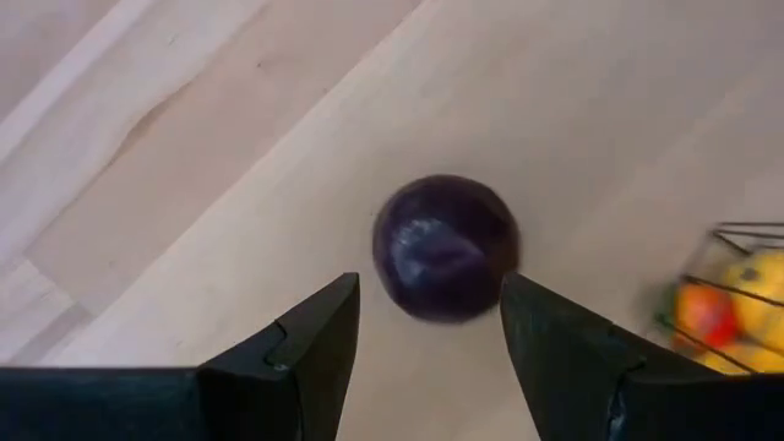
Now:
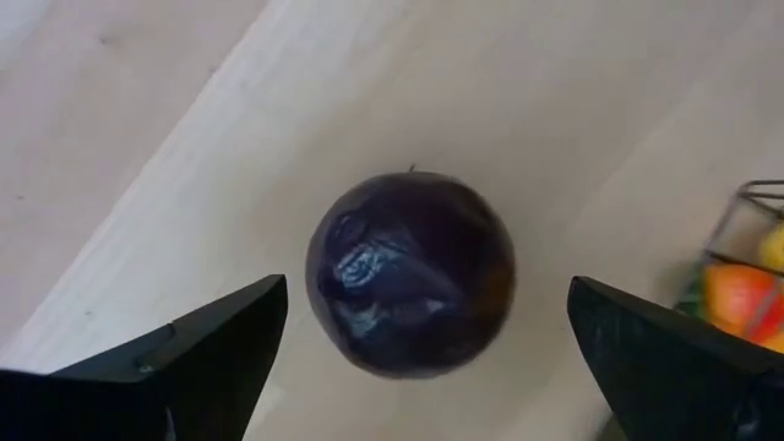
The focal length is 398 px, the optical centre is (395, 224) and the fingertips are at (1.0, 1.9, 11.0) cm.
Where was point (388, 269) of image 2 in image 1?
[433, 235]
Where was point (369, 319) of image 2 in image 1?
[415, 268]
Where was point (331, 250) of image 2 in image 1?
[393, 220]
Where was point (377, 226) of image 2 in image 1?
[428, 207]
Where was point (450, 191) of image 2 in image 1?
[481, 190]
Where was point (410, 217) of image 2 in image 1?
[452, 203]
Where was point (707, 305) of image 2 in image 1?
[675, 314]
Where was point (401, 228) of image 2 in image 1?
[444, 210]
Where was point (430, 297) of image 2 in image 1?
[459, 257]
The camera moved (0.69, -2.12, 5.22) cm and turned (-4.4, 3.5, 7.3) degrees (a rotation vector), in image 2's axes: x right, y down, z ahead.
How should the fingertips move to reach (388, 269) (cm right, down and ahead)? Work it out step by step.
Match in image 1: (433, 235)
Lens distortion: small
Without the rotation = (433, 235) rotated by (4.4, -3.5, -7.3) degrees = (408, 201)
Disparity in y = 201 − 269 = -68 px
Pixels from centre = 201 − 224 = -23 px
Depth = (focal length × move down − pixels from centre × move ahead) / disparity = (398 × (-2.12) − (-23) × 5.22) / (-68) = (-843.76 − (-120.06)) / (-68) = -723.7 / (-68) = 10.6 cm
Right of the camera = (x − centre x) × depth / focal length = (388 − 395) × 10.6 / 398 = -0.2 cm
Down from the camera = (y − centre y) × depth / focal length = (269 − 224) × 10.6 / 398 = 1.2 cm
From the fingertips = (right, down, depth) − fingertips = (-0.2, 1.2, 10.6) − (1.0, 1.9, 11.0) = (-1.2, -0.7, -0.4) cm
Would the fingertips close on that exact spot? yes
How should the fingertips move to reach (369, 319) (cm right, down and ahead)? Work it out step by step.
Match in image 1: (415, 268)
Lens distortion: small
Without the rotation = (415, 268) rotated by (4.4, -3.5, -7.3) degrees = (394, 236)
Disparity in y = 236 − 319 = -83 px
Pixels from centre = 236 − 224 = 12 px
Depth = (focal length × move down − pixels from centre × move ahead) / disparity = (398 × (-2.12) − 12 × 5.22) / (-83) = (-843.76 − 62.64) / (-83) = -906.4 / (-83) = 10.9 cm
Right of the camera = (x − centre x) × depth / focal length = (369 − 395) × 10.9 / 398 = -0.7 cm
Down from the camera = (y − centre y) × depth / focal length = (319 − 224) × 10.9 / 398 = 2.6 cm
From the fingertips = (right, down, depth) − fingertips = (-0.7, 2.6, 10.9) − (1.0, 1.9, 11.0) = (-1.7, 0.7, -0.1) cm
Would the fingertips close on that exact spot? yes
